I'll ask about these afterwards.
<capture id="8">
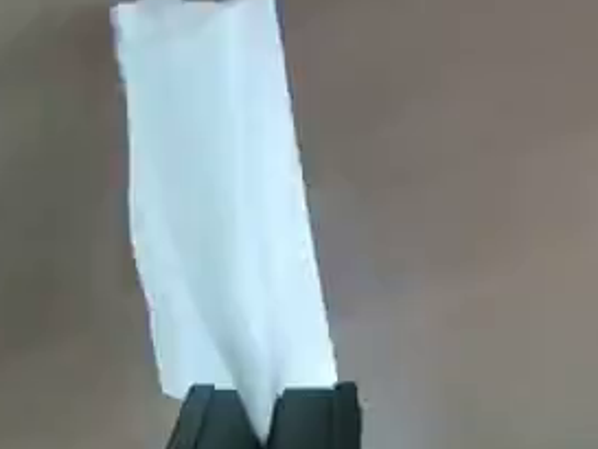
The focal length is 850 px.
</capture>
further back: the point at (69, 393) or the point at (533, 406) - The point at (533, 406).
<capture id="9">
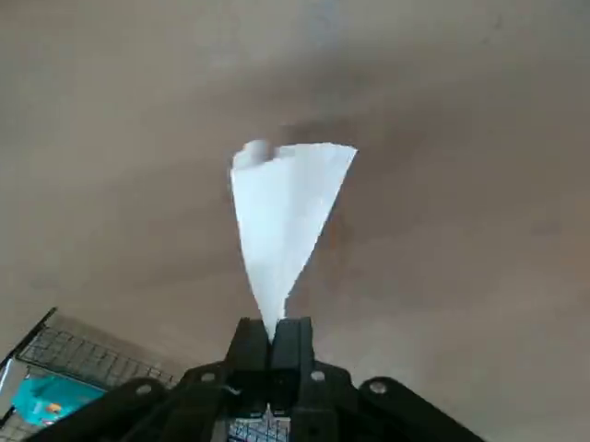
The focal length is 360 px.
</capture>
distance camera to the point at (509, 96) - 26.7 centimeters.
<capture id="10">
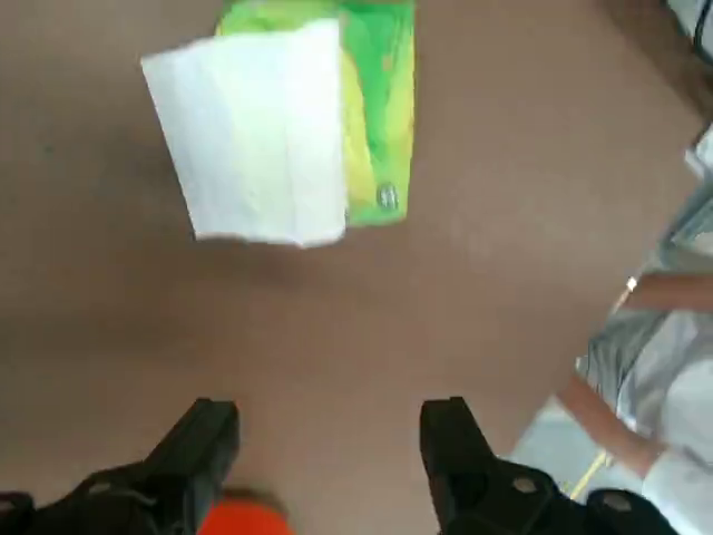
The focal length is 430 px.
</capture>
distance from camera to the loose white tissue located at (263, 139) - 23.8 centimeters.
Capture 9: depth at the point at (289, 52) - 26.0 centimeters.
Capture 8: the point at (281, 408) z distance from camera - 13.8 centimeters.
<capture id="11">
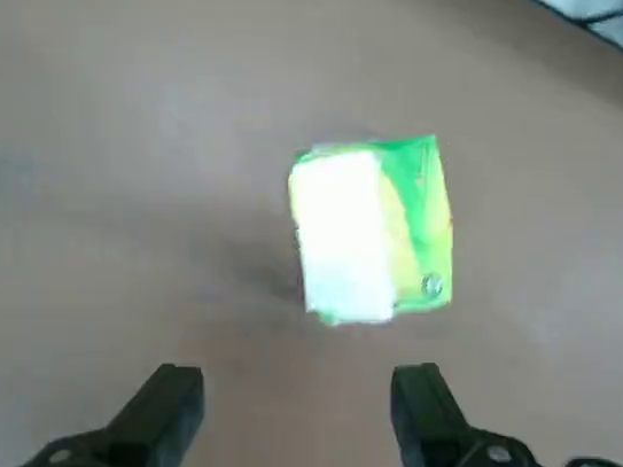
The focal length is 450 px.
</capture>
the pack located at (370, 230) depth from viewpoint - 30.1 centimeters.
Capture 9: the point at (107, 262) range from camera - 35.3 centimeters.
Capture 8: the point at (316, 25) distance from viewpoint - 27.6 centimeters.
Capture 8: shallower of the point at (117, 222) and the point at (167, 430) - The point at (117, 222).
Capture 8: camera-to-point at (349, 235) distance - 32.8 centimeters.
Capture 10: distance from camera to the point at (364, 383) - 40.5 centimeters.
